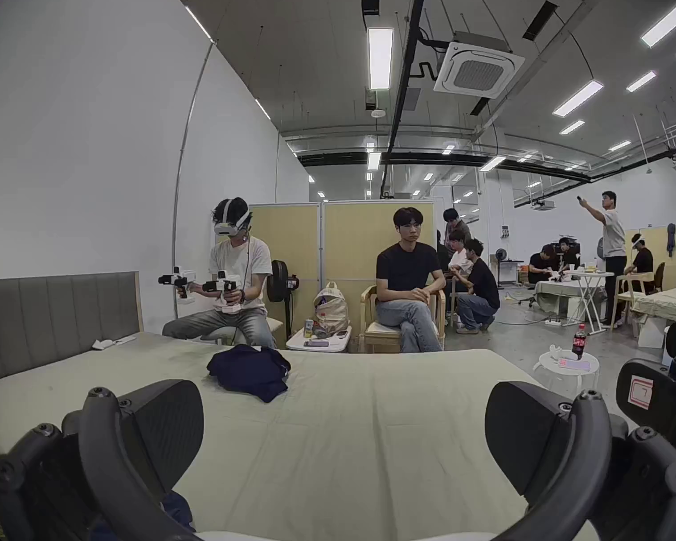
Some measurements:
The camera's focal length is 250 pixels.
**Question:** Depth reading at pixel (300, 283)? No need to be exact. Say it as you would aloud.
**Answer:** Seven feet

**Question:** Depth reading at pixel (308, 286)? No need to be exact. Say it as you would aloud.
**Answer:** Seven feet

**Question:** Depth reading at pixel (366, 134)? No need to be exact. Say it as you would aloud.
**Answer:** Twenty-three feet

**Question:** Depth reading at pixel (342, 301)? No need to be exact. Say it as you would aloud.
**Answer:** Seven feet

